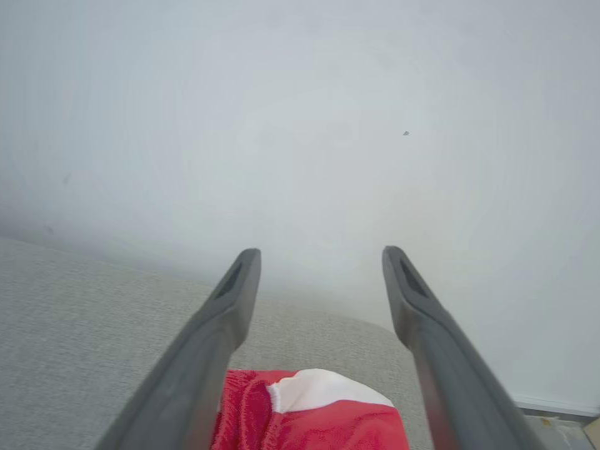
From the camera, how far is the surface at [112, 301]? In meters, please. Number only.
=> 0.275
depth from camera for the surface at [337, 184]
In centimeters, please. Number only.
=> 39.4
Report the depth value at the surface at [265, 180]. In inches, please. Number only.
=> 15.6
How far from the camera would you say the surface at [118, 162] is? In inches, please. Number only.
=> 15.6
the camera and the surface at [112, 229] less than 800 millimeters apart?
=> Yes
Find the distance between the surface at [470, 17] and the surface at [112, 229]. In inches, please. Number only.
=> 19.5
